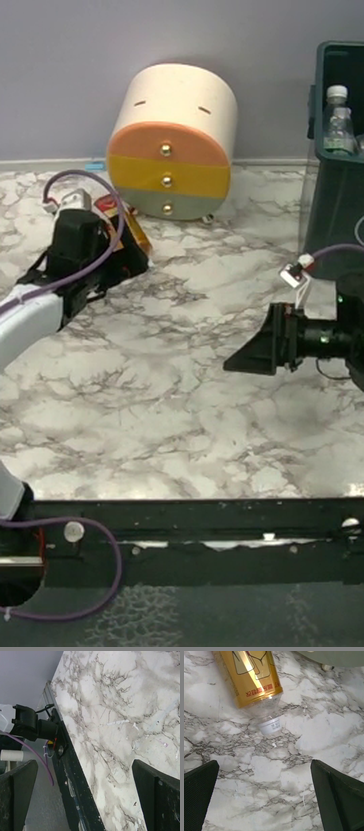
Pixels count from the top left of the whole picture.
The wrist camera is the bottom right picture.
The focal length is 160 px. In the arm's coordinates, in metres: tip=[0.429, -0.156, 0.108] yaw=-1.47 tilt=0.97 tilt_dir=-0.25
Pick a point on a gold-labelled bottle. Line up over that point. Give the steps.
Gold-labelled bottle: pixel (250, 673)
Spot straight below the gripper: (236, 756)
Error right in the picture ≈ -0.001 m
Error up in the picture ≈ 0.096 m
Picture right, in the arm's axes = (cos(yaw), sin(yaw)) = (cos(-1.47), sin(-1.47)) = (0.101, -0.995)
Picture up, in the arm's axes = (-sin(yaw), cos(yaw)) = (0.995, 0.101)
Move = error right · picture right + error up · picture up = -0.001 · (0.101, -0.995) + 0.096 · (0.995, 0.101) = (0.095, 0.011) m
New position = tip + move = (0.429, -0.156) + (0.095, 0.011) = (0.524, -0.145) m
Length of the move = √(0.095² + 0.011²) = 0.096 m
Lined up already (within 0.02 m)? 0.096 ≥ 0.02, so no
